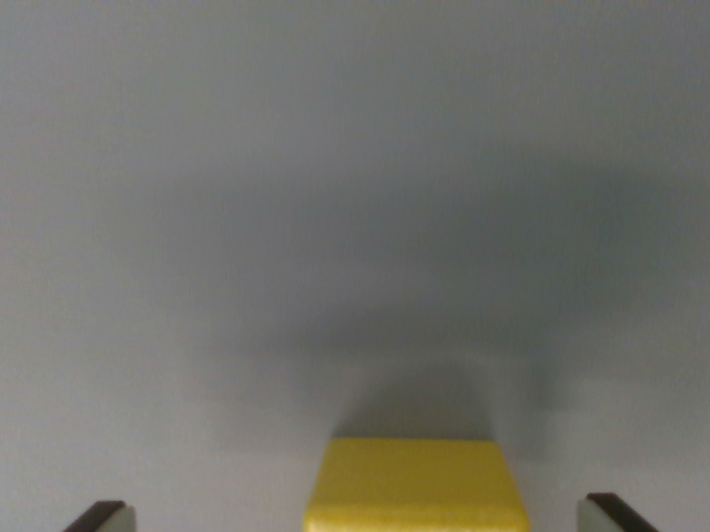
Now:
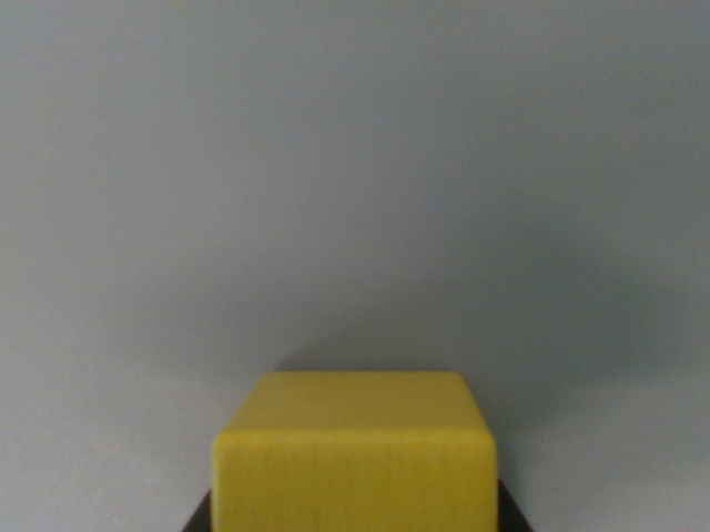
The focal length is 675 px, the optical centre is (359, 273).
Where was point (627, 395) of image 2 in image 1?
[620, 460]
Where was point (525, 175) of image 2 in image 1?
[532, 278]
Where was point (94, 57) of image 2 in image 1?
[173, 182]
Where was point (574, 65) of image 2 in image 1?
[571, 189]
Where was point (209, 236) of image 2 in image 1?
[267, 328]
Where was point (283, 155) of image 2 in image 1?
[329, 261]
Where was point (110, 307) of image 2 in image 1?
[184, 387]
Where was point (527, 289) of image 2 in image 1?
[535, 372]
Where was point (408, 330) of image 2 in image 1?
[435, 406]
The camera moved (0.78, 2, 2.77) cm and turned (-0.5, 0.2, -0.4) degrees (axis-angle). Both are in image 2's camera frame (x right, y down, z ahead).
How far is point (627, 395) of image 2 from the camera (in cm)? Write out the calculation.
In image 1: (620, 460)
Lens distortion: small
With the camera's turn undone = (620, 460) rotated by (0.5, -0.2, 0.4) degrees = (615, 455)
Disparity in y = 455 - 395 = 60 px
Pixels from centre = 455 - 273 = 182 px
Depth = (focal length * move down - pixels from centre * move ahead) / disparity = (675 * 2 - 182 * 2.77) / 60 = (1350 - 504.14) / 60 = 845.86 / 60 = 14.1 cm
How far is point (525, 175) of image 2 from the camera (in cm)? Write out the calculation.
In image 1: (532, 278)
Lens distortion: small
With the camera's turn undone = (532, 278) rotated by (0.5, -0.2, 0.4) degrees = (529, 273)
Disparity in y = 273 - 175 = 98 px
Pixels from centre = 273 - 273 = 0 px
Depth = (focal length * move down - pixels from centre * move ahead) / disparity = (675 * 2 - 0 * 2.77) / 98 = (1350 - 0) / 98 = 1350 / 98 = 13.8 cm
